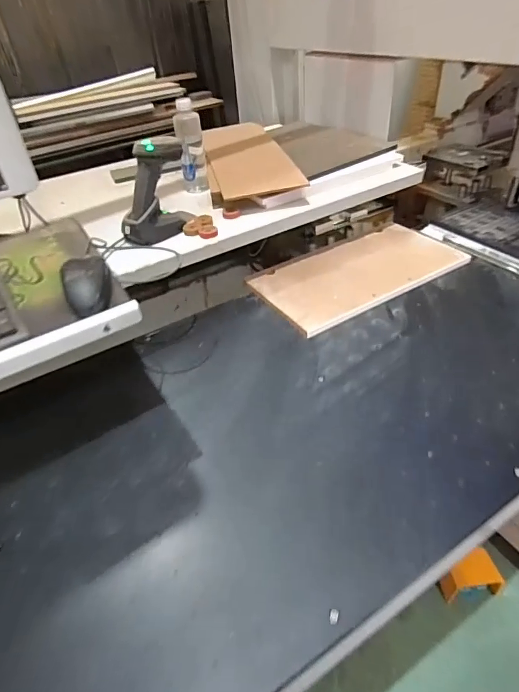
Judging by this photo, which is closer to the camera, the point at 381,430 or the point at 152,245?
the point at 381,430

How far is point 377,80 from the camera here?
102.1cm

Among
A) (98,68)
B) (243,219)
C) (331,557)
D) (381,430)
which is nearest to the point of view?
(331,557)

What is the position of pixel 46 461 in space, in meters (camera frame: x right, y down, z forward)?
(-0.294, 0.159, 0.579)

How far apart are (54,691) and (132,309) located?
0.40 meters

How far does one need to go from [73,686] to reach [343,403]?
0.45 metres

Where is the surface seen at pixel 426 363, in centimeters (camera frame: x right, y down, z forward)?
(27.4, 2.9, 69.0)

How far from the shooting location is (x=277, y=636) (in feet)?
1.36

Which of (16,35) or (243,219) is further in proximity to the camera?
(16,35)

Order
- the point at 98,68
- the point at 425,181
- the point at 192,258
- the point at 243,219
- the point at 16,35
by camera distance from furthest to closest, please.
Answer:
the point at 98,68 → the point at 16,35 → the point at 425,181 → the point at 243,219 → the point at 192,258

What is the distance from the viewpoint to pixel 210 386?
690 mm

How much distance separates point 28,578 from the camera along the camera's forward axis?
47.4 cm

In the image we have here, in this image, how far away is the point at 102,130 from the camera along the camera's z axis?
1829 mm

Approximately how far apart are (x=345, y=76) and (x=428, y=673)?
156.8cm

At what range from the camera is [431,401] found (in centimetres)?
62.7

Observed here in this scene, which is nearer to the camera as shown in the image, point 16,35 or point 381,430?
point 381,430

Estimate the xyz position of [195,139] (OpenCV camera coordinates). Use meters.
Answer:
(-0.141, -0.456, 0.927)

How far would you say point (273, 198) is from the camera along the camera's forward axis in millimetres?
881

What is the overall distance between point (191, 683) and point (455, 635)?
42.02 inches

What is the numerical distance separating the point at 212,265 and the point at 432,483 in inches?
31.68

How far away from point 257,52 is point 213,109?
74.4 cm

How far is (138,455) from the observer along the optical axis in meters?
0.59

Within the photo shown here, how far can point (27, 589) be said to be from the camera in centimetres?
46.4
